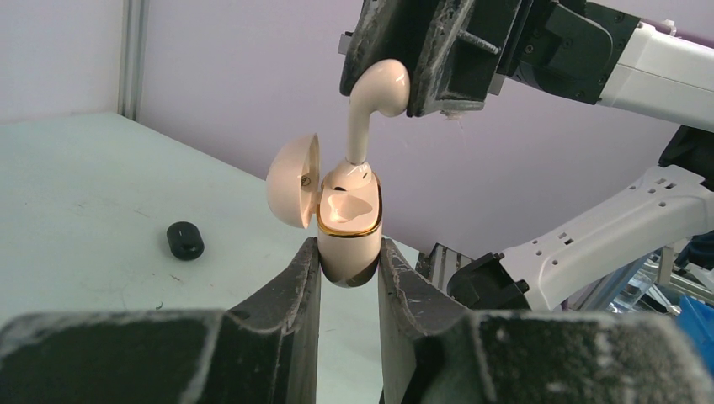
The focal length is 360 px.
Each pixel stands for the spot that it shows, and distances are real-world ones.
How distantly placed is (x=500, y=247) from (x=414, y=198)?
189mm

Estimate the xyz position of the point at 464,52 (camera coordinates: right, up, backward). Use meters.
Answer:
(0.041, 0.059, -0.141)

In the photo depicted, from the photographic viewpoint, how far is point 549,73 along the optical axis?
23.4cm

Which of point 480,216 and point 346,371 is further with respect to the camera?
point 480,216

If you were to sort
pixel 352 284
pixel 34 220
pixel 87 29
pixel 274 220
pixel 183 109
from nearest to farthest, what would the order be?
pixel 352 284
pixel 34 220
pixel 274 220
pixel 87 29
pixel 183 109

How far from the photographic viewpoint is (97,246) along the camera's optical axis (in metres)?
0.425

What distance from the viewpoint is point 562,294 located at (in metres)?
0.346

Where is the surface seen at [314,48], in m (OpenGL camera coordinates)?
(-0.082, 0.279, -0.653)

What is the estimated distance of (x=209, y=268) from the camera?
45.4 cm

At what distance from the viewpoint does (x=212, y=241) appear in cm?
50.4

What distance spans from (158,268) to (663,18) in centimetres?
76.8

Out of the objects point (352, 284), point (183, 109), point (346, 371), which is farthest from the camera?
point (183, 109)

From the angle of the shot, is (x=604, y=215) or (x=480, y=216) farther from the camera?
(x=480, y=216)

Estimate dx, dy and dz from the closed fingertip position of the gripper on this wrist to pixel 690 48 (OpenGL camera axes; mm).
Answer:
(232, 125, -101)

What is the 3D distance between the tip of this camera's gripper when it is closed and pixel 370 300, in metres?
0.379

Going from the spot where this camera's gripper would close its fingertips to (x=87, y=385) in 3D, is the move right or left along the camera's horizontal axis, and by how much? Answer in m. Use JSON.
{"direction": "left", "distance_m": 0.021}

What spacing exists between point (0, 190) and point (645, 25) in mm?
681

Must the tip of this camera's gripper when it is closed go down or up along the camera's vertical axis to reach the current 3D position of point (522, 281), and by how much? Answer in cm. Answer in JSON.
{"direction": "down", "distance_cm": 5.9}

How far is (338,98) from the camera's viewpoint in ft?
2.208

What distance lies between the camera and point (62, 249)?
40.2 centimetres

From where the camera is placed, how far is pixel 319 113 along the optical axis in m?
0.691

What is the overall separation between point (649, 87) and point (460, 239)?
47.9cm

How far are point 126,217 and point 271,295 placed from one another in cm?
49.4

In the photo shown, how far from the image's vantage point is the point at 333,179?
122mm

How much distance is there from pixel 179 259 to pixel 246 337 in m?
0.462

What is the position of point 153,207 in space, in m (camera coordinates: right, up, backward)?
(-0.300, -0.007, -0.524)

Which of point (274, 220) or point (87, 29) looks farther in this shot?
point (87, 29)
